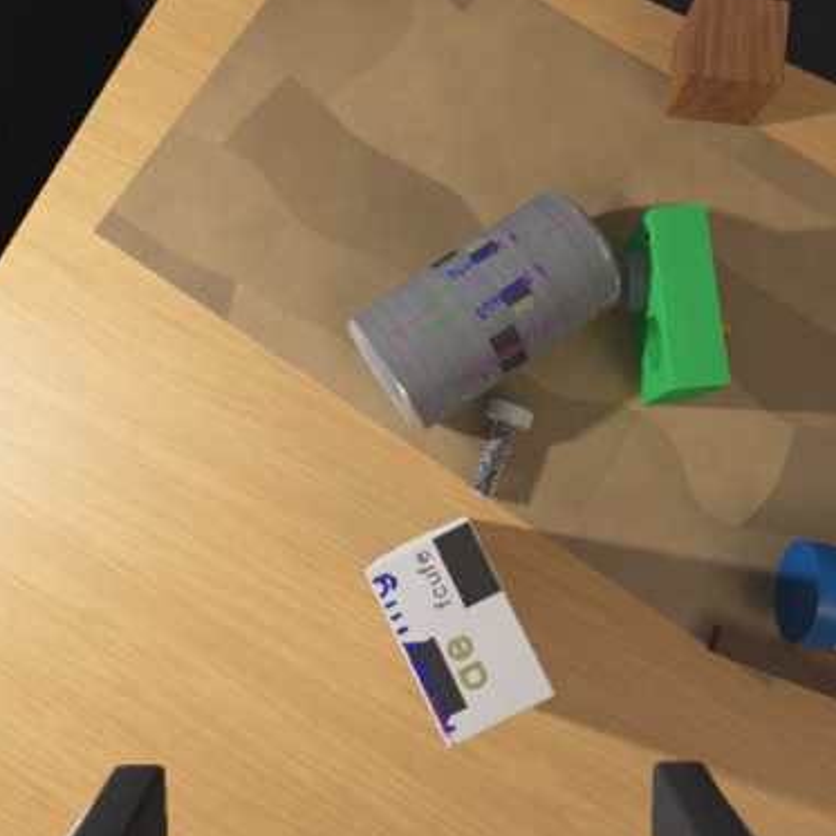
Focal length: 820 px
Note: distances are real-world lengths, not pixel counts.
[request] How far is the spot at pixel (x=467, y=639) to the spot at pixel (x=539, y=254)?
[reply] ~18 cm.
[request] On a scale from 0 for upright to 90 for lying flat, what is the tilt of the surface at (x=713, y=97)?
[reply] ~0 deg.
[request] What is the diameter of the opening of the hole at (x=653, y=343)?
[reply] ~3 cm.
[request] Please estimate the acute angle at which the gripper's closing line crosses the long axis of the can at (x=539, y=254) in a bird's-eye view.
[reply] ~33 deg.
